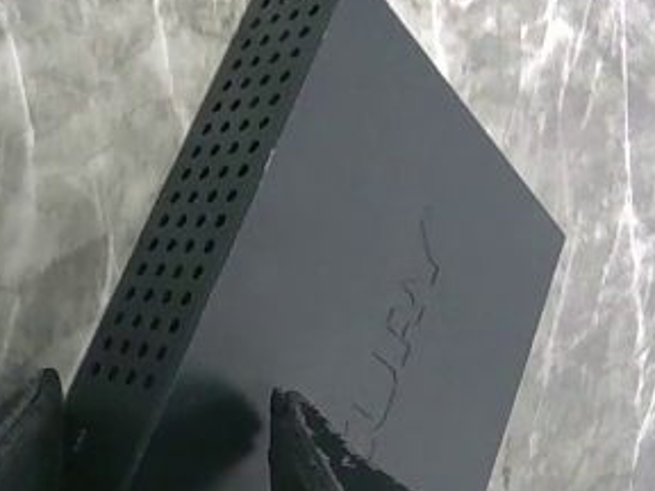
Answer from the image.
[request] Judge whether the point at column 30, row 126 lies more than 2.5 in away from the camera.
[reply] yes
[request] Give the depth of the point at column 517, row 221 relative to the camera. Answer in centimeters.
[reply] 21.5 cm, roughly.
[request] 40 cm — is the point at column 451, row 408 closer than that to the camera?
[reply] yes
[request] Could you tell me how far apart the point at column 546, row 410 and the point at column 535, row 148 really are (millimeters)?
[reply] That's roughly 80 mm.
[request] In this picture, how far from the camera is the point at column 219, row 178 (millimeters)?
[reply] It's roughly 160 mm from the lens.
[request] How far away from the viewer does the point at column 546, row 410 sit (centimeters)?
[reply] 28.2 cm.
